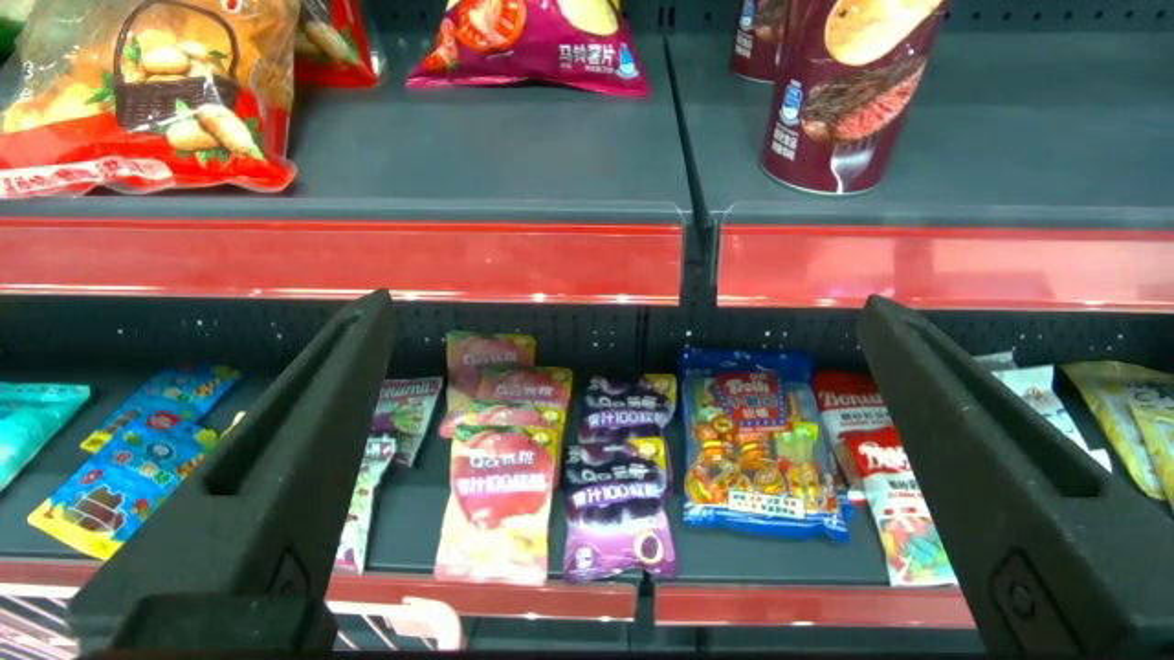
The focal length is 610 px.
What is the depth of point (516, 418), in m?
0.675
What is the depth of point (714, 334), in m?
0.742
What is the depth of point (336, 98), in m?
0.419
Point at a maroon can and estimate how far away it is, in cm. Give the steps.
Location: (857, 46)
Edges: (778, 75), (908, 102)
Apparent span = sqrt((908 - 778)^2 + (102 - 75)^2) = 133 px
Real span: about 6.2 cm
Depth = focal length * real span / apparent span = 610 * 6.2 / 133 = 28.4 cm
